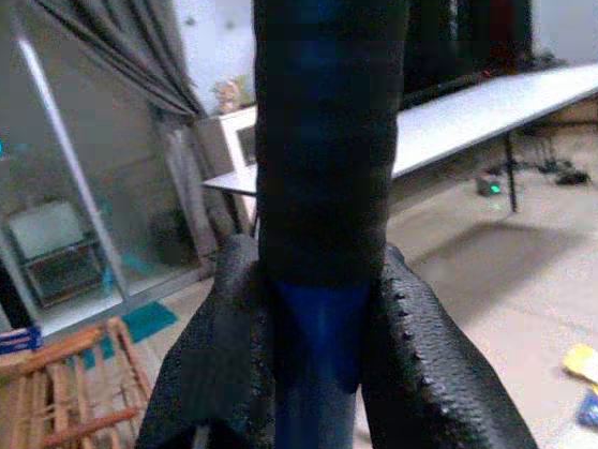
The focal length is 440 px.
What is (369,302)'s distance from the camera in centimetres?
7.7

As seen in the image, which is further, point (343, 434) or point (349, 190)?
point (343, 434)

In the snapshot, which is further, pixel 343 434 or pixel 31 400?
pixel 31 400

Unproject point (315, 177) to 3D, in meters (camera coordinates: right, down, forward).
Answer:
(0.002, -0.007, 0.064)

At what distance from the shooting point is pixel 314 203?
0.066m

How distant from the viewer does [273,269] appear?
2.94 inches

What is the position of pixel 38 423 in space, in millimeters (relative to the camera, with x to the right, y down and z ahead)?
(-518, 396, 835)

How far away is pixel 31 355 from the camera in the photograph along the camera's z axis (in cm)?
112.3

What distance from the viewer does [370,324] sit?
0.253 feet

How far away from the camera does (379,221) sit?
0.238 ft

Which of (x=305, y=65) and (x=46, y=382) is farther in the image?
(x=46, y=382)

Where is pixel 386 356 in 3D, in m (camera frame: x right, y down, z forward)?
(0.014, 0.021, 0.069)

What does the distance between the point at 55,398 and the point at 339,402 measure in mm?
1035

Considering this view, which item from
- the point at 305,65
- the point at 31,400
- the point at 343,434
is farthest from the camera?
the point at 31,400

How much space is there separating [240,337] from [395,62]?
0.154 ft

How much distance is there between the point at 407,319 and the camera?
0.227 feet

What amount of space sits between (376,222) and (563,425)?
1.293m

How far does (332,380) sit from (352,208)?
0.112 feet

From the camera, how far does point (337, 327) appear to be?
0.075m

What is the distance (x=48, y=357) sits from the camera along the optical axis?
3.316ft

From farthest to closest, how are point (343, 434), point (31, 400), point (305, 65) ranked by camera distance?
1. point (31, 400)
2. point (343, 434)
3. point (305, 65)

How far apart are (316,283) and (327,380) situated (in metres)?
0.022

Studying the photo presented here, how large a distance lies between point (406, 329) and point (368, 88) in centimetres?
3.7
